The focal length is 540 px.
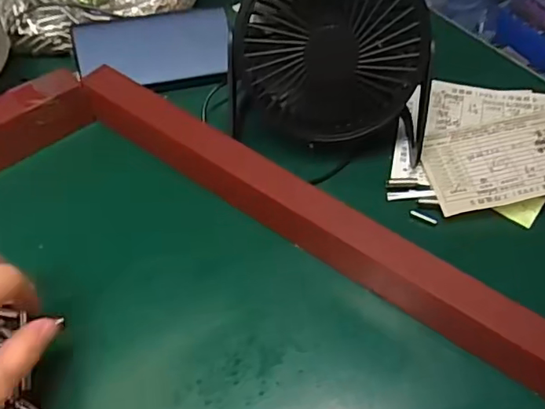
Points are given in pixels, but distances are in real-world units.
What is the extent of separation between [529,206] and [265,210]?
19.8cm

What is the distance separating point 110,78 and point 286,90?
137mm

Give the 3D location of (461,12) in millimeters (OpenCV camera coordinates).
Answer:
(432, -432, 1262)

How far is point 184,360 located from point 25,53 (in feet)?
1.055

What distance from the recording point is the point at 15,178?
16.16 inches

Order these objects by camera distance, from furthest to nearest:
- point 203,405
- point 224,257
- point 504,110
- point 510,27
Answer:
1. point 510,27
2. point 504,110
3. point 224,257
4. point 203,405

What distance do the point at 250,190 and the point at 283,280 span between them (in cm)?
6.5

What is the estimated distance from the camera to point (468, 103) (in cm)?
45.9

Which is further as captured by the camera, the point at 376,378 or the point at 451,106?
the point at 451,106

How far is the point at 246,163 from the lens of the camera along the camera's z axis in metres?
0.380

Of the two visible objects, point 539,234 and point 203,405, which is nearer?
point 203,405

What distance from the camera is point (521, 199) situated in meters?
0.379

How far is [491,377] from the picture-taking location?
30.5cm

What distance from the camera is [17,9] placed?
0.481 m

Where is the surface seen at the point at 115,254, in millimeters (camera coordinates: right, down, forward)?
(-109, 36, 378)

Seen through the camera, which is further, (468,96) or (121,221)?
(468,96)

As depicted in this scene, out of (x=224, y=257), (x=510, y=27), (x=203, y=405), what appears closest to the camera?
(x=203, y=405)

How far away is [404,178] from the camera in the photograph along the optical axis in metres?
0.411

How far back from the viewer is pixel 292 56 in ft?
1.231

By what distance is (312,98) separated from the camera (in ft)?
1.289

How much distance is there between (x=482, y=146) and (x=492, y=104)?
2.22 inches

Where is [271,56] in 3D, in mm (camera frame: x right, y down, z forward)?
(0, -97, 376)
